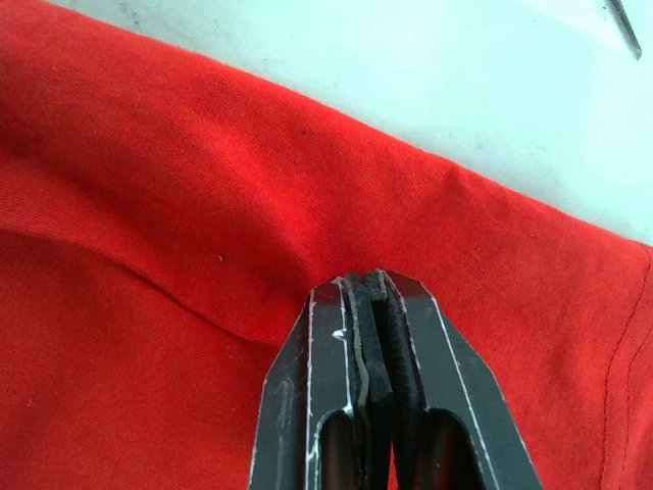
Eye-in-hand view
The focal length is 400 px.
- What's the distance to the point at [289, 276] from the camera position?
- about 3.7 inches
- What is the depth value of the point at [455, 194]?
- about 4.0 inches
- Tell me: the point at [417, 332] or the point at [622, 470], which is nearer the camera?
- the point at [417, 332]
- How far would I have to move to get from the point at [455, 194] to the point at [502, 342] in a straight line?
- about 1.7 inches
